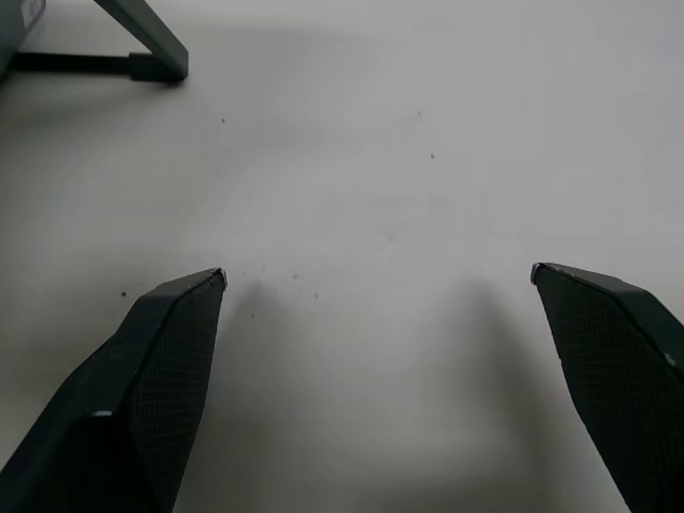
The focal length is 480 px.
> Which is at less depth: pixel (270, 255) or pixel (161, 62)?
Pixel (270, 255) is in front.
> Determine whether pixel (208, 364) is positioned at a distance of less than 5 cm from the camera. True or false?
False.
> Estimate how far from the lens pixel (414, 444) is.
The depth is 10.1 cm.
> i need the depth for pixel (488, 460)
Roughly 9.9 cm.
